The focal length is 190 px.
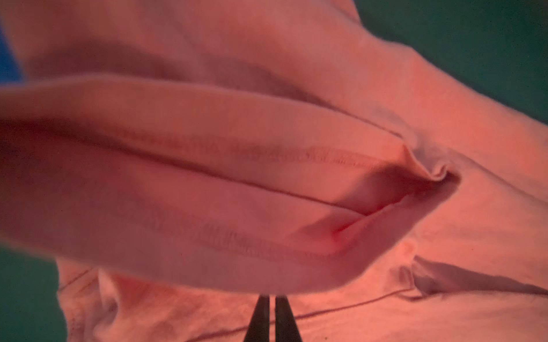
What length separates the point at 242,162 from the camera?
0.359 feet

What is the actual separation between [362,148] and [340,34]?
61 millimetres

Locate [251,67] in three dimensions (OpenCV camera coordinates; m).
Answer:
(-0.012, -0.052, 0.108)

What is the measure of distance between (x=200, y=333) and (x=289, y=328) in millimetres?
92

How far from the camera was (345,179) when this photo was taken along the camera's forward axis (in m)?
0.118

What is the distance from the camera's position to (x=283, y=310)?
75 millimetres

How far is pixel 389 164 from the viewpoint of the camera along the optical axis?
0.119 m

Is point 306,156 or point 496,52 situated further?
point 496,52

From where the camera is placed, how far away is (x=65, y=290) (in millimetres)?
116

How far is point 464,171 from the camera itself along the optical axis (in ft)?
0.448

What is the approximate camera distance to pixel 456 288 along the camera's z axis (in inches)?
6.19

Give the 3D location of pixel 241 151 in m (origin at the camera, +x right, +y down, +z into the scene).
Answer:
(-0.018, -0.010, 0.107)

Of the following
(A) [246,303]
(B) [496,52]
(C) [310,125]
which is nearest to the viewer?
(C) [310,125]

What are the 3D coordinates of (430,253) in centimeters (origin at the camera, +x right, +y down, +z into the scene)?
(12.3, 6.1, 15.1)

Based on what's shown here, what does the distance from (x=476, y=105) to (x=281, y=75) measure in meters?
0.136

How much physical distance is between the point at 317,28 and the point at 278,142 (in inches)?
2.45

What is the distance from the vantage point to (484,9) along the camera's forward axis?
0.144 metres

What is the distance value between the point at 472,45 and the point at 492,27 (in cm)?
1.9

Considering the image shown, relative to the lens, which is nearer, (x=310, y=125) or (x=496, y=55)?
(x=310, y=125)

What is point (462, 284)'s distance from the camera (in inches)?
6.26

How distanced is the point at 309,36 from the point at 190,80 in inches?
2.65

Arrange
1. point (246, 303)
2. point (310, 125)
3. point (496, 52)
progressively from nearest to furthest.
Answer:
point (310, 125) → point (246, 303) → point (496, 52)

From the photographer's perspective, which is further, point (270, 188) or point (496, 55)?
point (496, 55)
